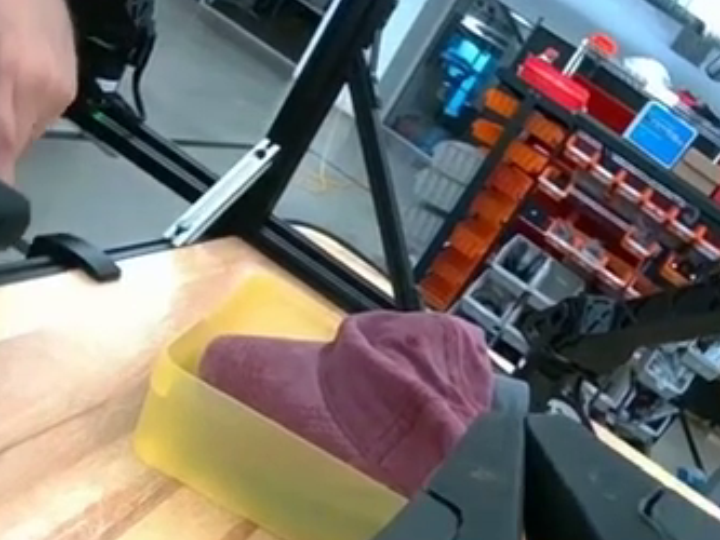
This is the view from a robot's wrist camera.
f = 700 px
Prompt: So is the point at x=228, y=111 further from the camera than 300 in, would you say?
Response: No

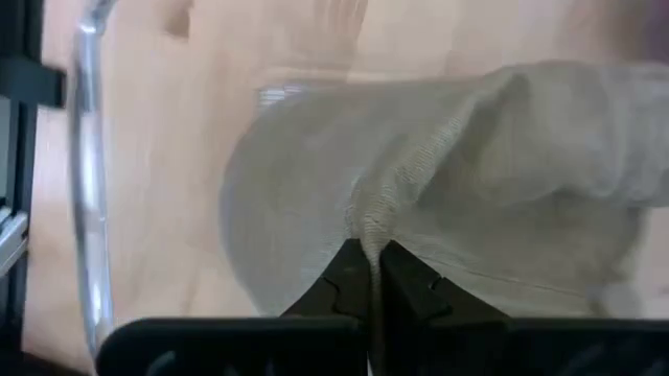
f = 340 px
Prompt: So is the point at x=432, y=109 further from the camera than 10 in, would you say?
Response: No

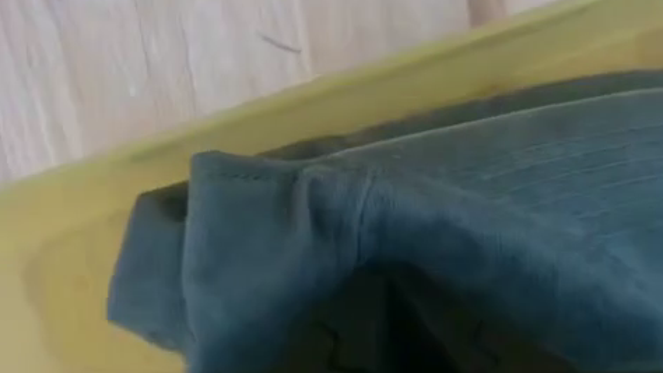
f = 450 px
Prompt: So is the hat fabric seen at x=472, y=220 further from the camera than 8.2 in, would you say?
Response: No

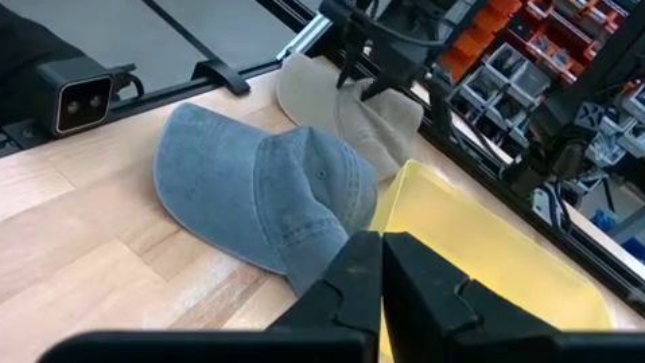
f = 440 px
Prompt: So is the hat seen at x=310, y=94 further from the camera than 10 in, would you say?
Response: Yes

